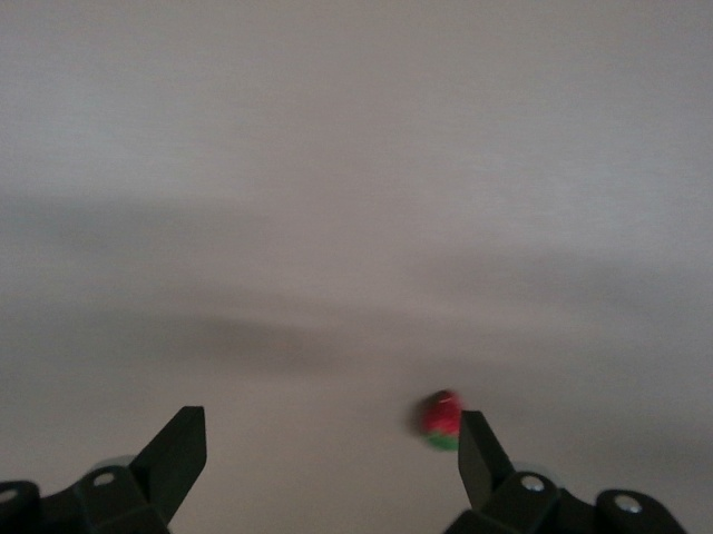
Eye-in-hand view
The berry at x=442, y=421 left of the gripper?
no
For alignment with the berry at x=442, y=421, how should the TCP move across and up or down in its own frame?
It's 6.4 centimeters right and 4.5 centimeters down in the gripper's frame.
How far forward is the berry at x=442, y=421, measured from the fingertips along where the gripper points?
The berry at x=442, y=421: 11.3 centimeters.
